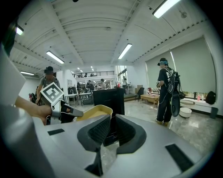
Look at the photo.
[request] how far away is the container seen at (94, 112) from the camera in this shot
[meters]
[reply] 0.278 m.
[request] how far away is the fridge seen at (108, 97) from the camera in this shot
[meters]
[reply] 0.776 m.
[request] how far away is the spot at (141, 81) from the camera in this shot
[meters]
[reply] 3.474 m.
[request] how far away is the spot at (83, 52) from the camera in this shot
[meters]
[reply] 2.109 m.
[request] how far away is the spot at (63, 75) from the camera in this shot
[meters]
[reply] 2.821 m.
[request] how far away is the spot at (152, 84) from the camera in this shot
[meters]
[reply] 2.762 m.
